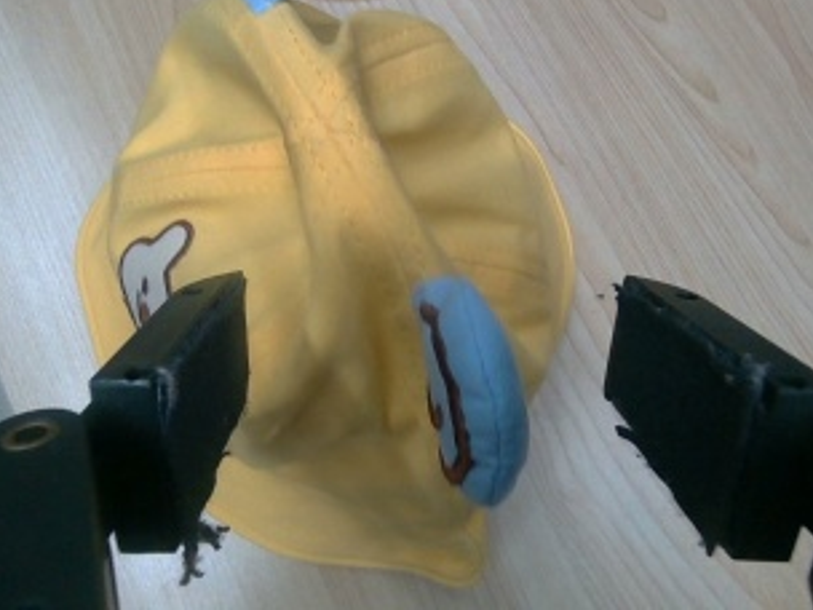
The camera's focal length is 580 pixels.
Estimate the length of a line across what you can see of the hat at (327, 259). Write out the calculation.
Physical span ~ 18.6 cm
Endpoints: (245, 534), (402, 14)
Span in the image = sqrt((402 - 245)**2 + (534 - 14)**2) = 543 px
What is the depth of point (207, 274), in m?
0.153
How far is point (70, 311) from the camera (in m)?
0.232
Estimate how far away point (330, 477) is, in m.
0.160
